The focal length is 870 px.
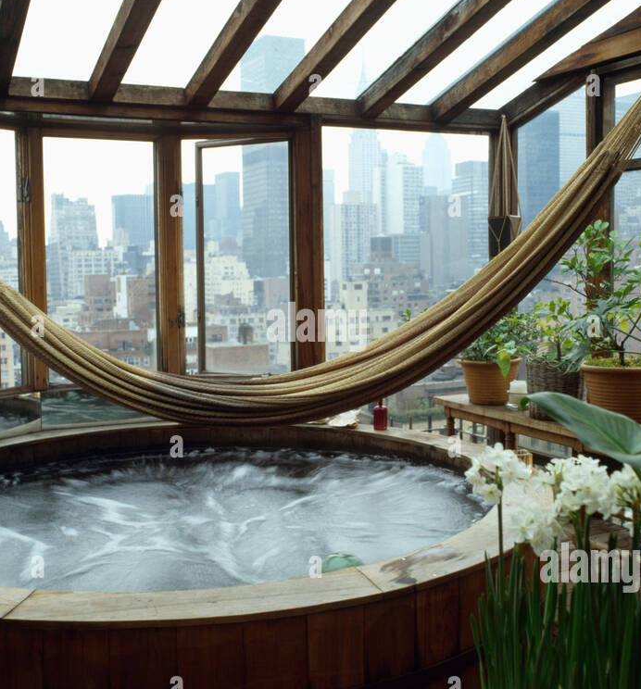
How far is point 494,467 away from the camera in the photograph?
3.68 ft

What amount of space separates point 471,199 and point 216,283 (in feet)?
5.26

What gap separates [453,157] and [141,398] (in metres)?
3.21

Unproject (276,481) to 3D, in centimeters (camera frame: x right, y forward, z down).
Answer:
(-20, 399, 63)

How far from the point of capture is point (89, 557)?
10.1ft

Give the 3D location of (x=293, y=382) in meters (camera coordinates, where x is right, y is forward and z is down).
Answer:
(-0.09, 2.78, 0.12)

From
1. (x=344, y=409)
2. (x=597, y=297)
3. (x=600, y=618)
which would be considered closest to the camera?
(x=600, y=618)

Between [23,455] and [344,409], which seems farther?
[23,455]

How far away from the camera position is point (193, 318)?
514 centimetres

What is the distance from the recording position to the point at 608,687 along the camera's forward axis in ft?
3.27

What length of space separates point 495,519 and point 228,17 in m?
2.68

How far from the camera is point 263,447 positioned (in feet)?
14.4

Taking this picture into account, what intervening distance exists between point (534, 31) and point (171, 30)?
5.72 ft

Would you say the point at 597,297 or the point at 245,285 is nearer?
the point at 597,297

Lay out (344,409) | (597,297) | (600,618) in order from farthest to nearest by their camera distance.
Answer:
(597,297) → (344,409) → (600,618)

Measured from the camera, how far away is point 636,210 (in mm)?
4295

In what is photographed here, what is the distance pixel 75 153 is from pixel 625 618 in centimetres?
446

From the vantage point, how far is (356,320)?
5.21m

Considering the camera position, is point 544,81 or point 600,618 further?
point 544,81

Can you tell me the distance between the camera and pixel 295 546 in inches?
124

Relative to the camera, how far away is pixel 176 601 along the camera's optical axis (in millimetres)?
1915

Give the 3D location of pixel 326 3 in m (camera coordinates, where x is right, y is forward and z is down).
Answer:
(0.03, 4.03, -1.55)

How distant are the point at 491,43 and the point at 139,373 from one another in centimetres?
285
